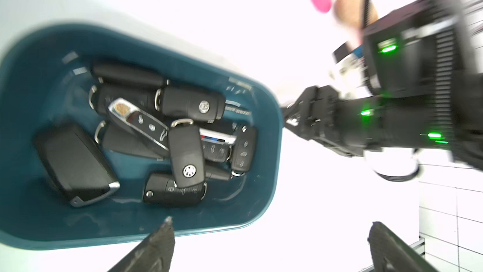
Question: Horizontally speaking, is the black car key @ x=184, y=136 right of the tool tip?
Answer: no

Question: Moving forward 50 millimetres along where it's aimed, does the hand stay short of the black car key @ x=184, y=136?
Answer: yes

